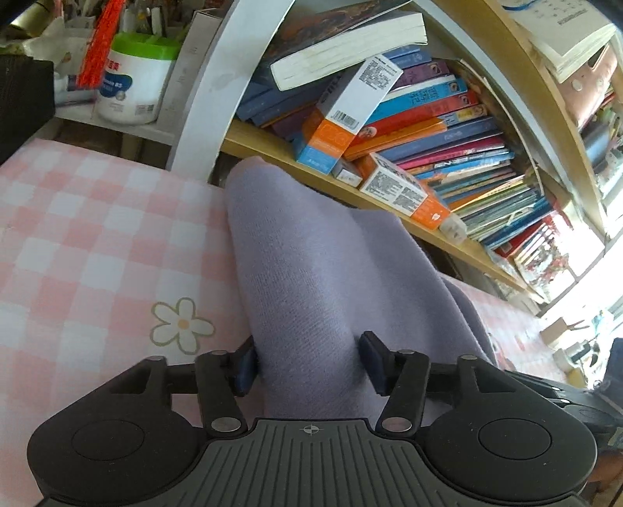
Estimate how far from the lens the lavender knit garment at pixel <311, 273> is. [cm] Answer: 14.1 cm.
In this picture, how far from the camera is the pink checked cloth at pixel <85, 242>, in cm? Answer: 15.1 cm.
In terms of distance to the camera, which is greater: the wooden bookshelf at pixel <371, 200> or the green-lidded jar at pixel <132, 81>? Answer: The wooden bookshelf.
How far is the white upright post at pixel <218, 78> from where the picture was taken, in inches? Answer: 7.6 in.
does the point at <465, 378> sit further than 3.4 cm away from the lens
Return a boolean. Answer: True
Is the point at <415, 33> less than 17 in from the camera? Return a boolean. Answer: True
